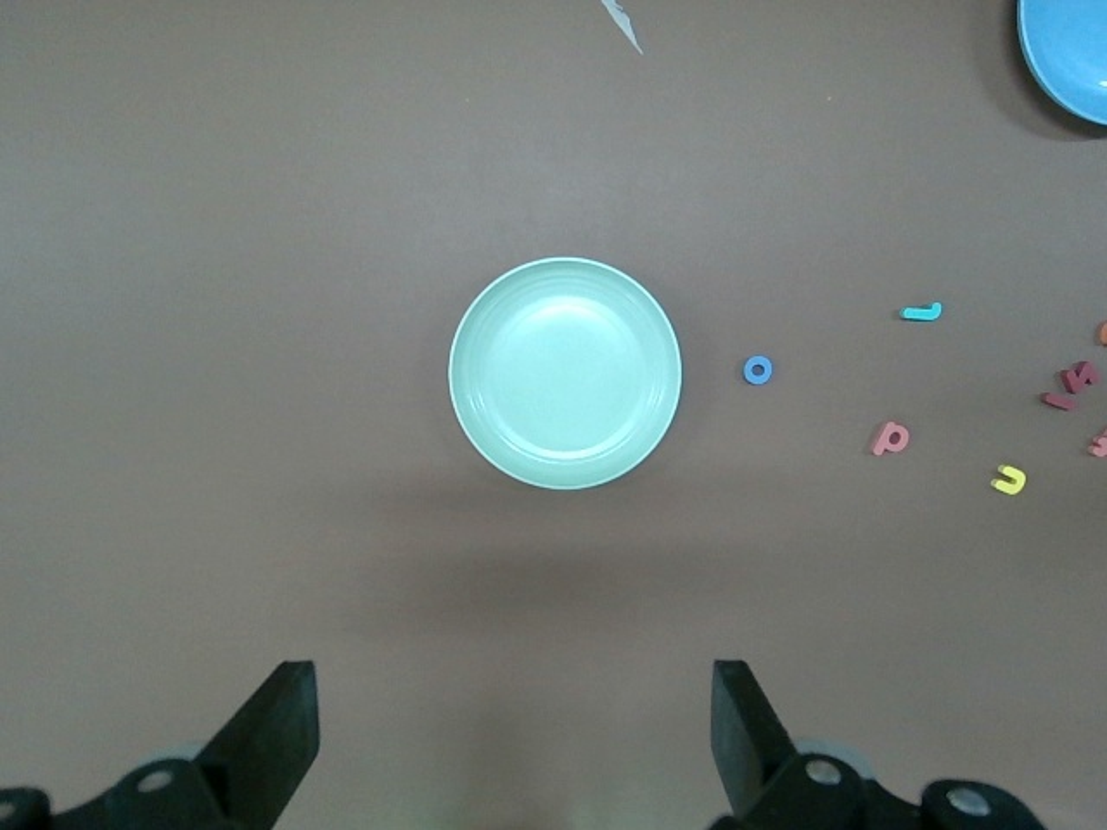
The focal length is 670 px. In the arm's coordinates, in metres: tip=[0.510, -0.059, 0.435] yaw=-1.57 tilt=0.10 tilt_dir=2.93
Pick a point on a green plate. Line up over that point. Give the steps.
Green plate: pixel (566, 353)
Where the gripper would land: (557, 403)
Offset right in the image ≈ 0.009 m
Offset up in the image ≈ 0.043 m
Image right, in the arm's axes = (cos(yaw), sin(yaw)) = (cos(-1.57), sin(-1.57)) = (0.001, -1.000)
Image up, in the arm's axes = (-sin(yaw), cos(yaw)) = (1.000, 0.001)
Move = offset right × image right + offset up × image up = 0.009 × (0.001, -1.000) + 0.043 × (1.000, 0.001) = (0.043, -0.009) m
New position = tip + move = (0.510, -0.059) + (0.043, -0.009) = (0.553, -0.068) m
Distance to move = √(0.043² + (-0.009)²) = 0.044 m
Lined up to begin with (within 0.02 m)? 0.044 ≥ 0.02, so no
